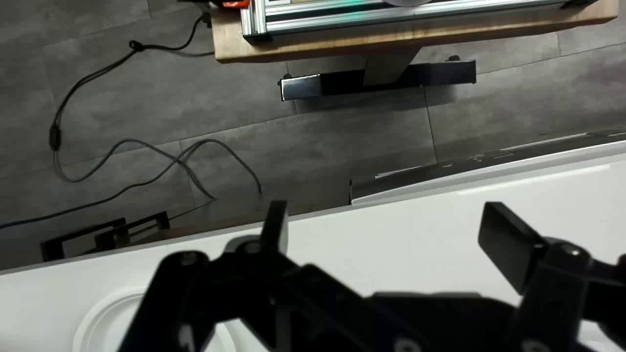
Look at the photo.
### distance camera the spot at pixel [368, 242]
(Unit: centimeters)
46.9

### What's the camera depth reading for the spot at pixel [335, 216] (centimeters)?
47.3

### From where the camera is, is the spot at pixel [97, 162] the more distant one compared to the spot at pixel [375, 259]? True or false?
true

